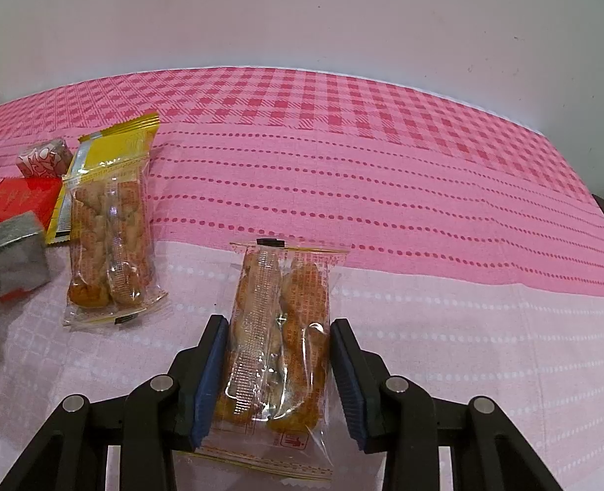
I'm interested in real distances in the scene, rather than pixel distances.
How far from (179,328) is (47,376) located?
0.072m

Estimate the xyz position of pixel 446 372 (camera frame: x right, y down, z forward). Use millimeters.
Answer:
(67, 57, 119)

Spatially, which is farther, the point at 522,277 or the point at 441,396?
the point at 522,277

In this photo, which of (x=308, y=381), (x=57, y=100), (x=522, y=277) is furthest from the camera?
(x=57, y=100)

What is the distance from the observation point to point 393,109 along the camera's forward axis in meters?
0.283

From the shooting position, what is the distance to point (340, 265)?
0.152 m

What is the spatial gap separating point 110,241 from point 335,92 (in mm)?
269

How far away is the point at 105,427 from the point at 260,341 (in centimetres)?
5.9

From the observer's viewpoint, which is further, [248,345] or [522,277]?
[522,277]

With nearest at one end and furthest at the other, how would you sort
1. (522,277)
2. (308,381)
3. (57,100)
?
(308,381)
(522,277)
(57,100)

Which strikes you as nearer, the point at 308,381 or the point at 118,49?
the point at 308,381

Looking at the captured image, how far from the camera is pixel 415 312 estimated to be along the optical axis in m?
0.138

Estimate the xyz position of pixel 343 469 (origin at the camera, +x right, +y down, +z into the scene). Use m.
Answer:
(0.017, 0.083, 0.091)

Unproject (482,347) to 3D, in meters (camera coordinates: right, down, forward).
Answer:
(0.091, 0.050, 0.127)

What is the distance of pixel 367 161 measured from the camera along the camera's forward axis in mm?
213

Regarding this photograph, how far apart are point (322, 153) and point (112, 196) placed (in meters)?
0.143

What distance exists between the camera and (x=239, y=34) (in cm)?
30.9

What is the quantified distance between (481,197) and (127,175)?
24.5 centimetres

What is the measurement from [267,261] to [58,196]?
0.521ft

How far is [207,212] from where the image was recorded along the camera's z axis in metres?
0.166

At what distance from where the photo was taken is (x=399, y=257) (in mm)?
159

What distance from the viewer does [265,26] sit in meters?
0.302

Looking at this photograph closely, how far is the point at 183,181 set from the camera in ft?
0.595
